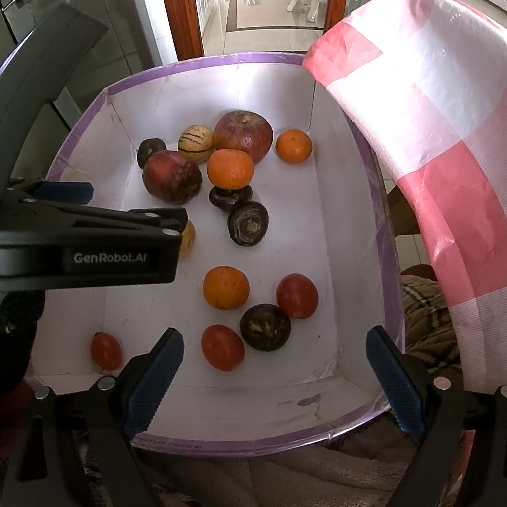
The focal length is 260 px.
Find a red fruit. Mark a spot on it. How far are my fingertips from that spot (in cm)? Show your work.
Where the fingertips would meet: pixel (277, 333), depth ≈ 12.9 cm
Red fruit: pixel (296, 292), depth ≈ 21.2 cm
Ahead = object depth − fingertip depth = 21.2 − 12.9 = 8.3 cm
Right of the fingertips ≈ 1.6 cm
Down from the fingertips ≈ -1.3 cm
Total distance = √(ahead² + right² + down²) = √(8.3² + 1.6² + (-1.3)²) = 8.6 cm
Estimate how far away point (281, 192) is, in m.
0.273
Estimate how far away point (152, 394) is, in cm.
7.3
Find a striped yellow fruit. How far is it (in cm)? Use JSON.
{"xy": [195, 144], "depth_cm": 25.2}
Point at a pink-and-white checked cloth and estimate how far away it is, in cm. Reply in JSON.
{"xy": [464, 155], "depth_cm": 7.1}
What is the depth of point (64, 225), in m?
0.063
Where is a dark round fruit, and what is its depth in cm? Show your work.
Location: (264, 323)
Edges: (247, 310), (283, 344)
Apparent span = √((283 − 247)² + (344 − 310)²) = 50 px
True span ≈ 4.3 cm
Distance = focal length × true span ÷ apparent span = 260 × 4.3 ÷ 50 = 22.4 cm
